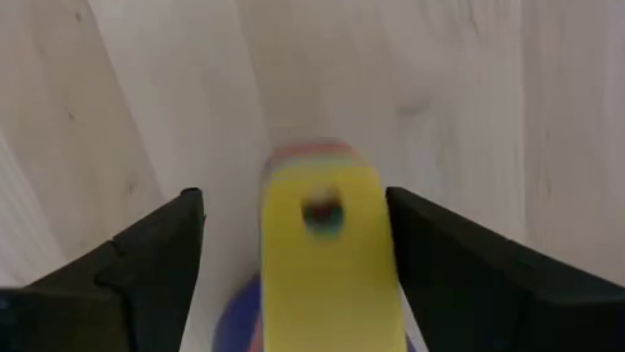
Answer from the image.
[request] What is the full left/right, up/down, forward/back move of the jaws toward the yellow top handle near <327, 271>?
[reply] right 0.5 cm / down 0.2 cm / back 2.5 cm
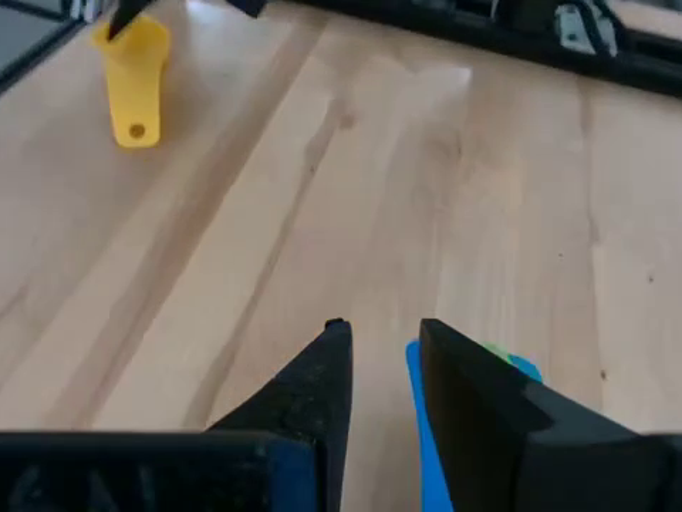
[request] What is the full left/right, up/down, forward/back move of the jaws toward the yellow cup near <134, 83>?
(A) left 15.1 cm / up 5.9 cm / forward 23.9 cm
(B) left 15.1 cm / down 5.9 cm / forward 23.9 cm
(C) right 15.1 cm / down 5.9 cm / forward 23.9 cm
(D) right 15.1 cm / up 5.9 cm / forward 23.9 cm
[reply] A
